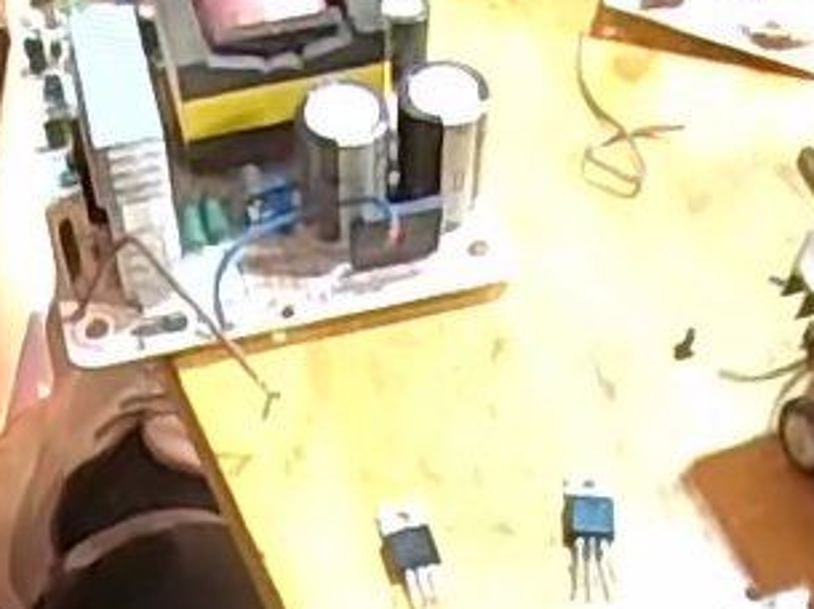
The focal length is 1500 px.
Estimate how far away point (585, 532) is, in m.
0.322
